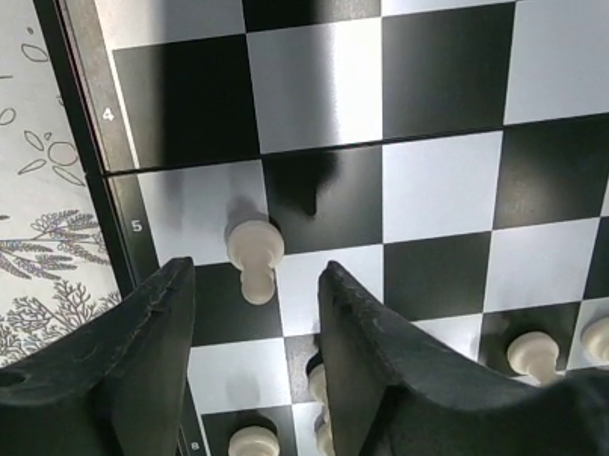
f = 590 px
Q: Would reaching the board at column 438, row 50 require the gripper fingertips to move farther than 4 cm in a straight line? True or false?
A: true
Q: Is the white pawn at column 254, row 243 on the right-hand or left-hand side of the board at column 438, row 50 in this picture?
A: left
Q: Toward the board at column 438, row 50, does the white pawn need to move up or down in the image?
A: up
